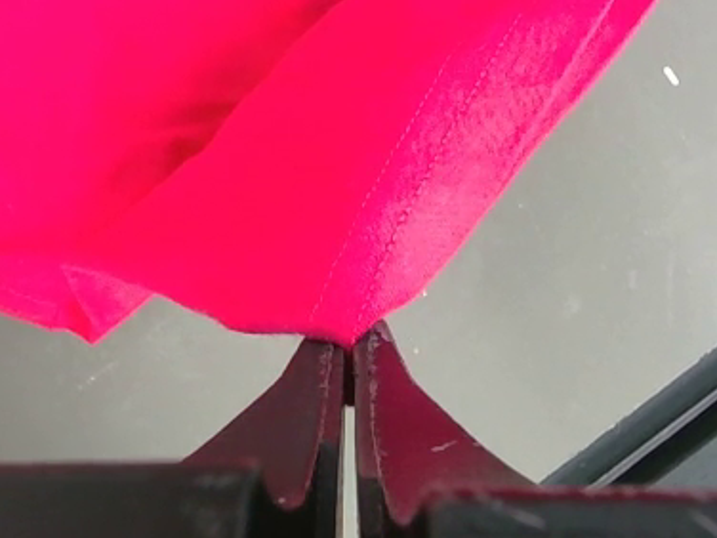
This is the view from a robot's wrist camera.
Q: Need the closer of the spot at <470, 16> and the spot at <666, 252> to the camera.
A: spot at <470, 16>
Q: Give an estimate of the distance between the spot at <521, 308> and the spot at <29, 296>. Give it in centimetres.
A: 17.6
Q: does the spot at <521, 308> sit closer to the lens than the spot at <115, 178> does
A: no
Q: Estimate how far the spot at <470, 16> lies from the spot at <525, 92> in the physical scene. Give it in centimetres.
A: 2.0
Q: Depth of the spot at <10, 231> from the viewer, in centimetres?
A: 22.6
